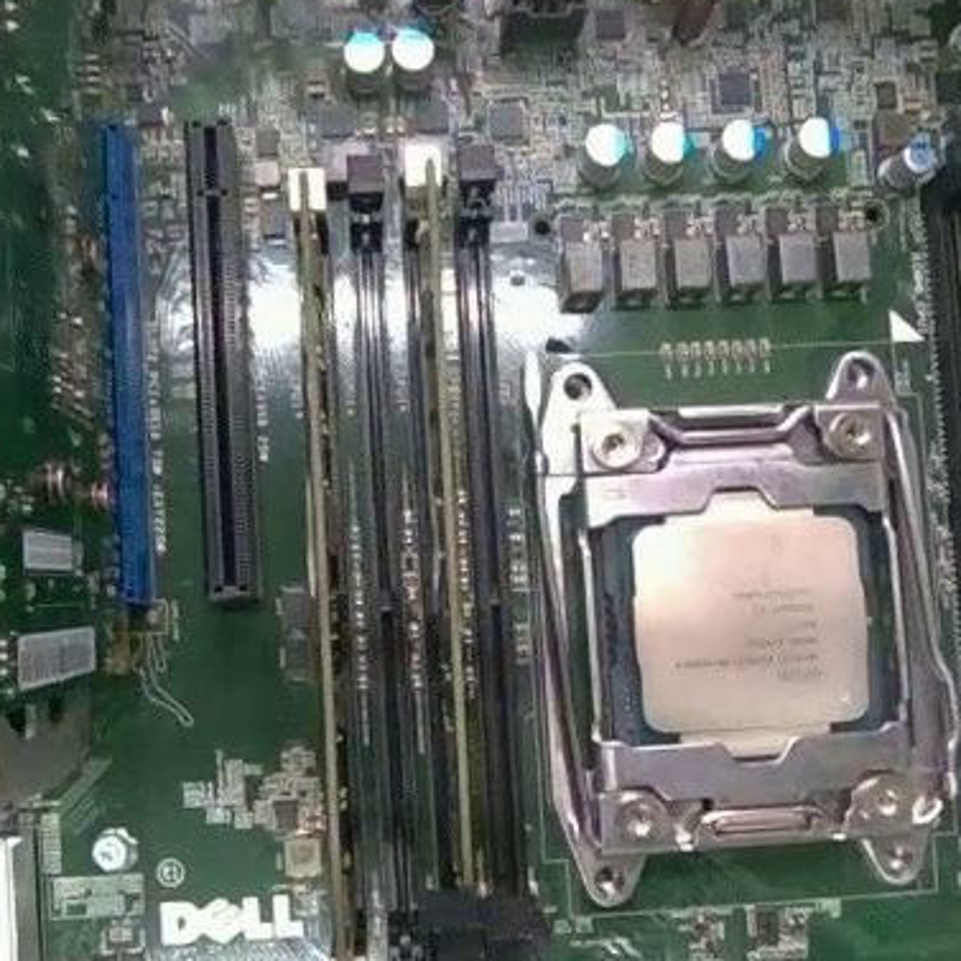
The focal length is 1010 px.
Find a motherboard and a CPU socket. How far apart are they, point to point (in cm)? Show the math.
Motherboard: at (238, 763), depth ≈ 19.1 cm
CPU socket: at (743, 623), depth ≈ 18.7 cm
Difference across the image ≈ 9.8 cm
Depth difference = 19.1 − 18.7 = 0.4 cm
Total distance = √(difference across the image² + depth difference²) = √(9.8² + 0.4²) = 9.8 cm
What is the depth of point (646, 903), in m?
0.19
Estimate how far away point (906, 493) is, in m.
0.19
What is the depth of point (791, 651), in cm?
18.7
